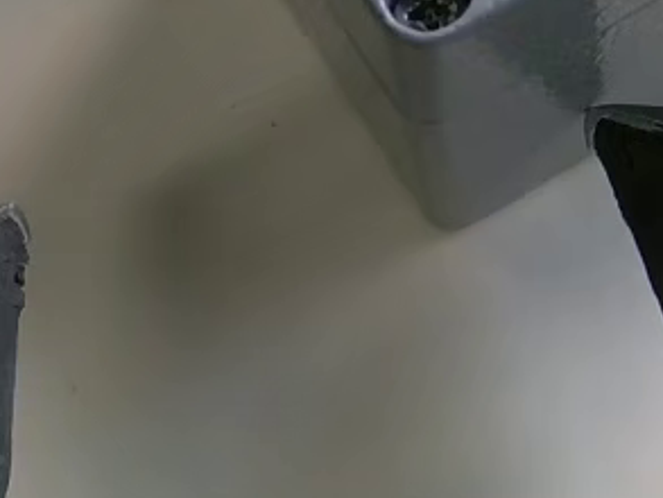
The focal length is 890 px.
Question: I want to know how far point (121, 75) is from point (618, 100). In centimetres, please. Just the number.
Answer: 7.7

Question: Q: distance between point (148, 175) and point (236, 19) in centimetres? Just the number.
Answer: 3.0

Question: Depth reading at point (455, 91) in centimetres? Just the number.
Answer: 8.5

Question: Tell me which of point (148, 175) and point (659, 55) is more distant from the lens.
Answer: point (148, 175)

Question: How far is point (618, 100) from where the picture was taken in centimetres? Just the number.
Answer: 10.8

